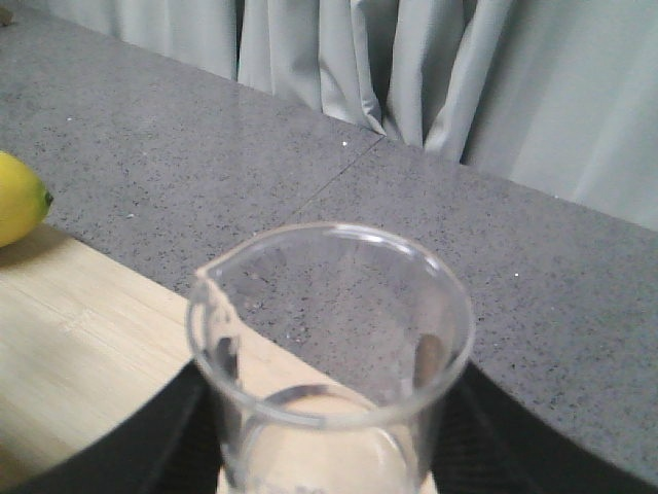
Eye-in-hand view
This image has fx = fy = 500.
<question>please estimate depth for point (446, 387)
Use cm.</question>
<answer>8.1 centimetres</answer>
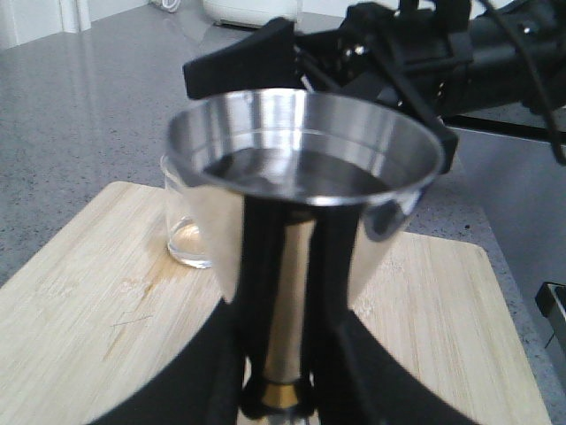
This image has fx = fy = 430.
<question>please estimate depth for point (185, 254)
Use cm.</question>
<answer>26.9 centimetres</answer>
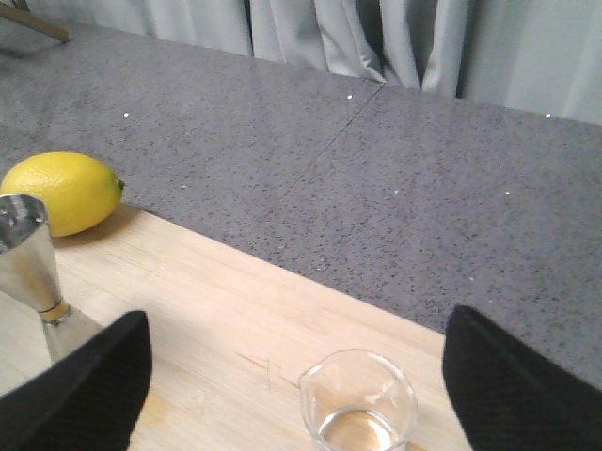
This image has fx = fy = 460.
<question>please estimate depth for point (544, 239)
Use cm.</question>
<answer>36.2 centimetres</answer>
